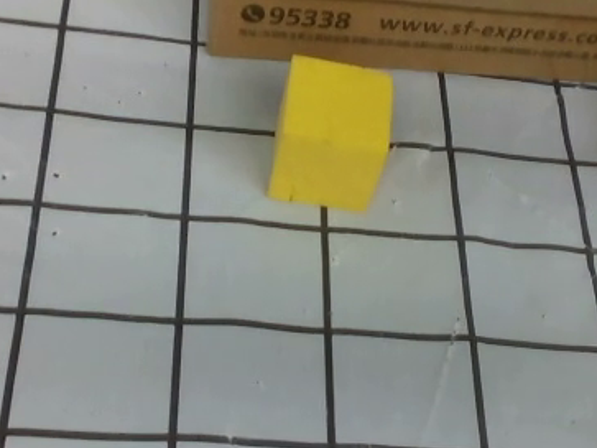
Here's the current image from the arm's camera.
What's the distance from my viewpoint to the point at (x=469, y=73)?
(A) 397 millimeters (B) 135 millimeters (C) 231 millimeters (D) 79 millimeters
(A)
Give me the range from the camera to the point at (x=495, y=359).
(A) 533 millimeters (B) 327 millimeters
(B)
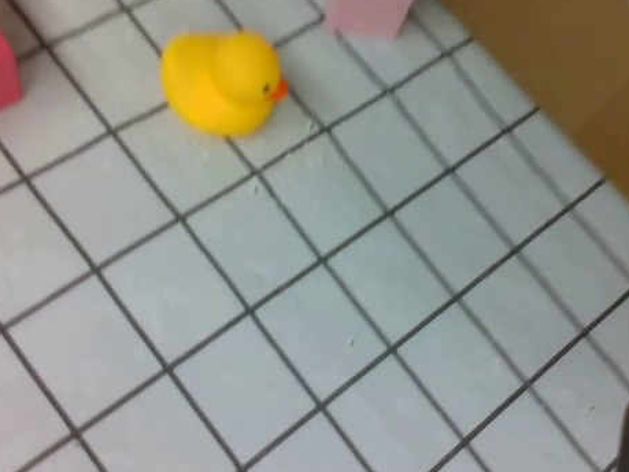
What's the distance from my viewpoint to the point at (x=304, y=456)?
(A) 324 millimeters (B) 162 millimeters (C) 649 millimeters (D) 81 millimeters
(A)
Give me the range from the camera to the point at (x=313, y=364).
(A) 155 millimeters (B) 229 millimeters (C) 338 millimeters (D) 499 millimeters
(C)
